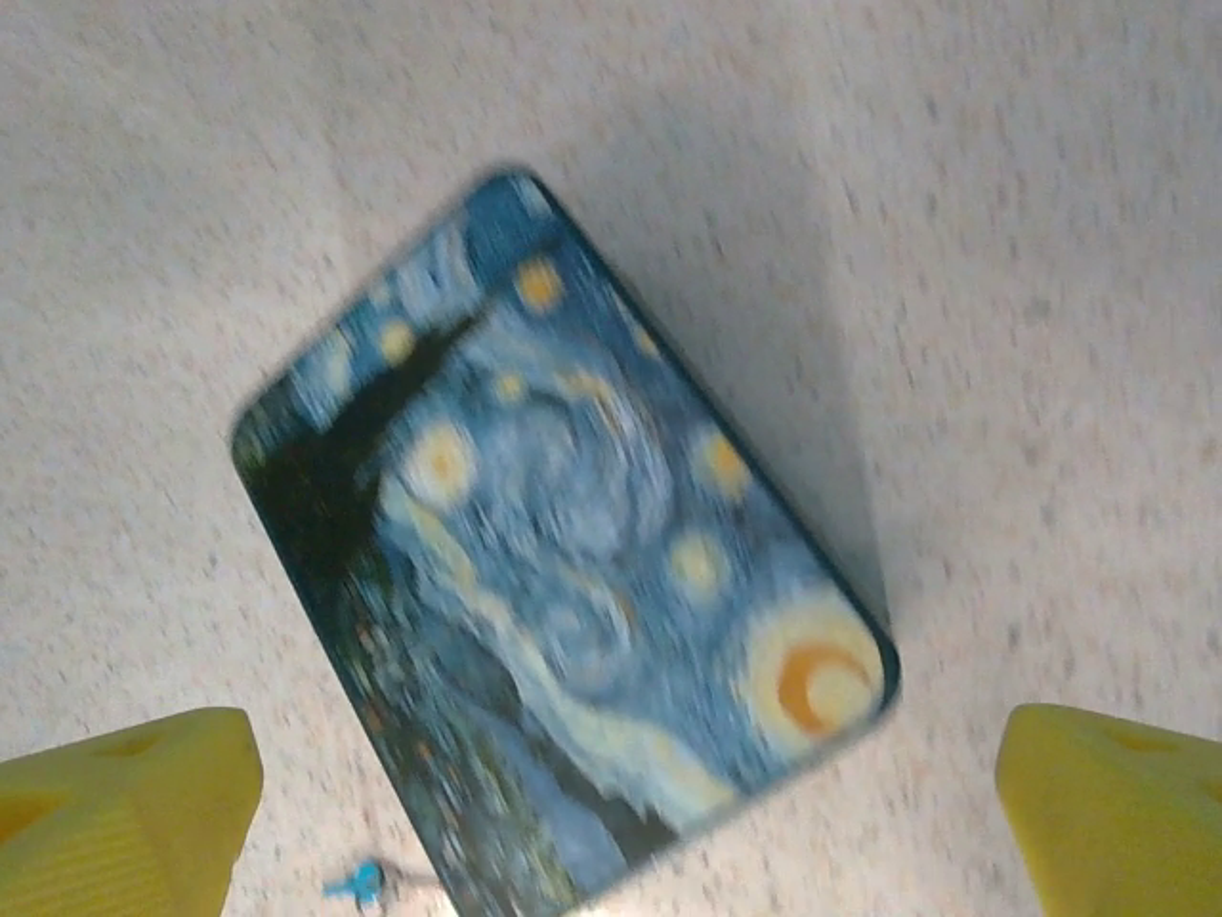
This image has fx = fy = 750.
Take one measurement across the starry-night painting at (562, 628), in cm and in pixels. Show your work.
Physical span ≈ 16.9 cm
Endpoints: (336, 326), (709, 824)
Span in pixels = sqrt((709 - 336)^2 + (824 - 326)^2) = 622 px
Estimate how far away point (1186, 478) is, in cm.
20.6
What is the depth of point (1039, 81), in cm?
23.1
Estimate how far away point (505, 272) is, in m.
0.203
